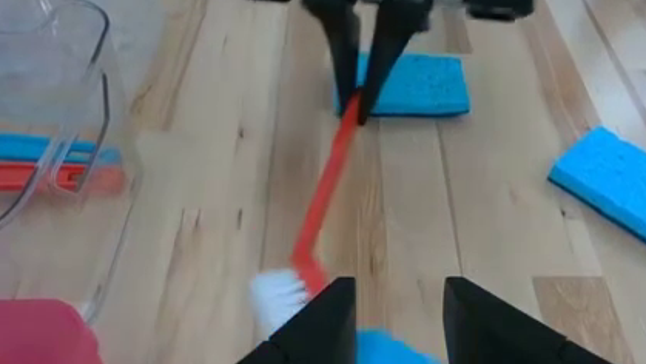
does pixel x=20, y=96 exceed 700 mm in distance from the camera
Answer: Nope
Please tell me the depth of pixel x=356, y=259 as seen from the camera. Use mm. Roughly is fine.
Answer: 294 mm
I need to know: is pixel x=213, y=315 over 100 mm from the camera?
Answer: Yep
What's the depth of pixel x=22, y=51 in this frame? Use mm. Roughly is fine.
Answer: 321 mm
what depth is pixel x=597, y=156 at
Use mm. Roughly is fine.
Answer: 328 mm
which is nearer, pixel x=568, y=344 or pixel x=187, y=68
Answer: Pixel x=568, y=344
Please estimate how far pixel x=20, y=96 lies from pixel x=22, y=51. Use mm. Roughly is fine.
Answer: 44 mm
